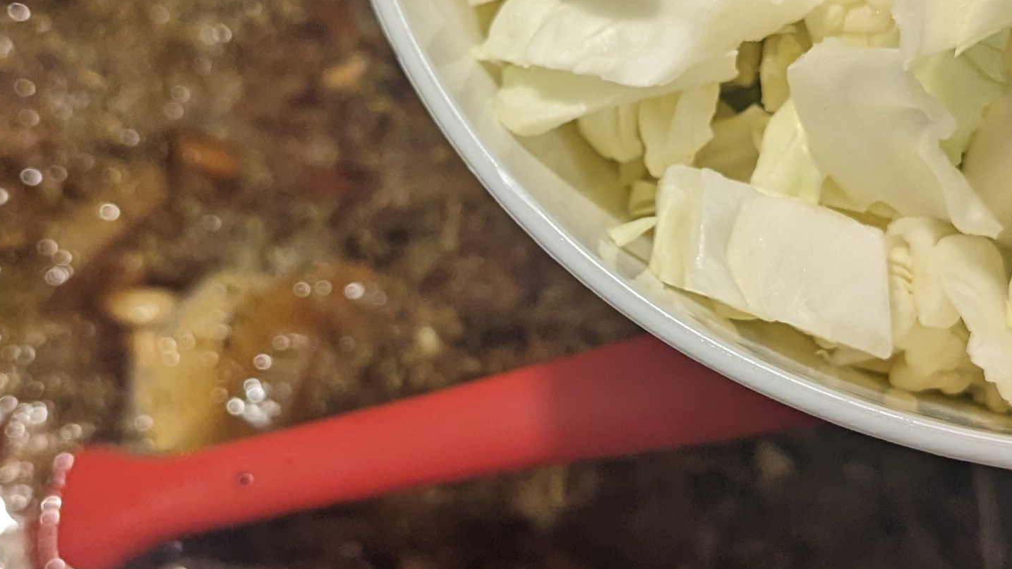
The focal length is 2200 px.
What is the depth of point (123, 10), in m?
0.411
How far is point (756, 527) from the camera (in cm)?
37.1
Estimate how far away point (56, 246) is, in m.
0.386
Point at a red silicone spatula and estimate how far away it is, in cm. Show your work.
Pixel: (395, 449)
Opposite edges: (44, 518), (798, 414)
Apparent size = √((798 − 44)² + (518 − 414)²) = 761 px
True size ≈ 11.5 cm
Distance from the camera = focal length × true size / apparent size = 2200 × 11.5 / 761 = 33.2 cm
